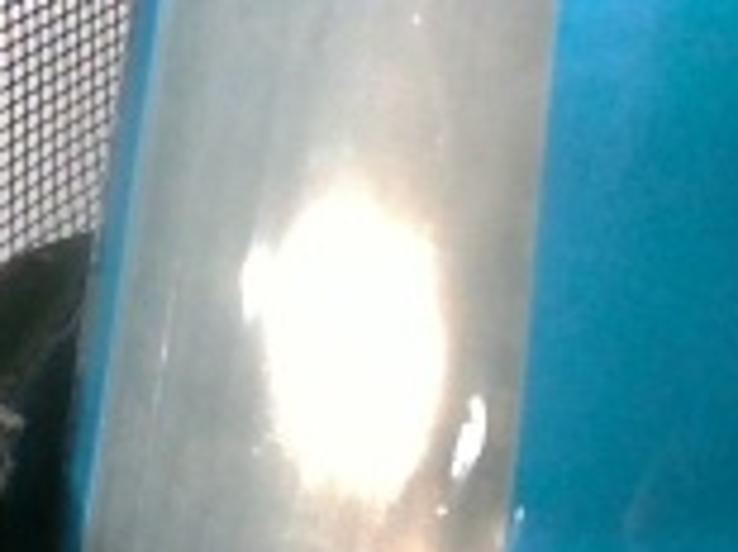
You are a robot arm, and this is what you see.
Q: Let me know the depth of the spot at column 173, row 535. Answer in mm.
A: 58 millimetres.
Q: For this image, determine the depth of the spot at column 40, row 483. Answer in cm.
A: 7.1 centimetres.
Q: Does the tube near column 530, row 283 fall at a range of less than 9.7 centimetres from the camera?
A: Yes.
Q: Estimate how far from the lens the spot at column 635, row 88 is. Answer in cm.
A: 5.1 centimetres.
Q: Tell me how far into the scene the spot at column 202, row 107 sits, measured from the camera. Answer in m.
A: 0.055 metres.
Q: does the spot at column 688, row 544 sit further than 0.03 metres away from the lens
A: Yes.
